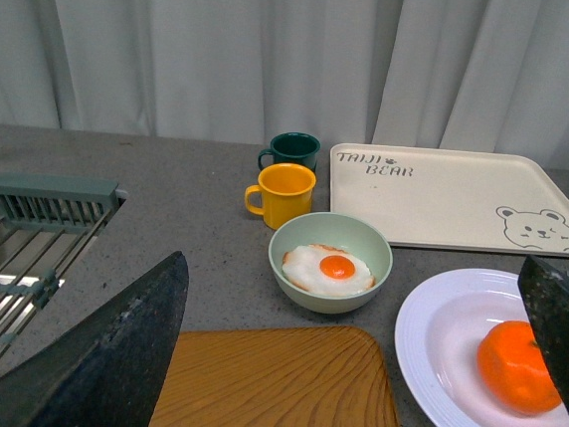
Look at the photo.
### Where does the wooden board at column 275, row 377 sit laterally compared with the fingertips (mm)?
left by 45 mm

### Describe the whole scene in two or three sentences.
A dark grey tabletop holds two cups, a bowl with a fried egg in it, a cream tray, a brown board and a plate with a round orange item. A rack stands at the left, and a pale curtain hangs behind the table. Dark gripper fingers show at the left and right edges.

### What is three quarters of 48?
Thirty-six

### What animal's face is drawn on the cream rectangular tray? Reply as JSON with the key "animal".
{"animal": "bear"}

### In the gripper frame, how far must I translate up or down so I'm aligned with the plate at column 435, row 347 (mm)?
down by 254 mm

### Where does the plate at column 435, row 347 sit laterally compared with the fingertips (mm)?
right by 108 mm

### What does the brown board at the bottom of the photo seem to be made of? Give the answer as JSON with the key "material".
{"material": "wood"}

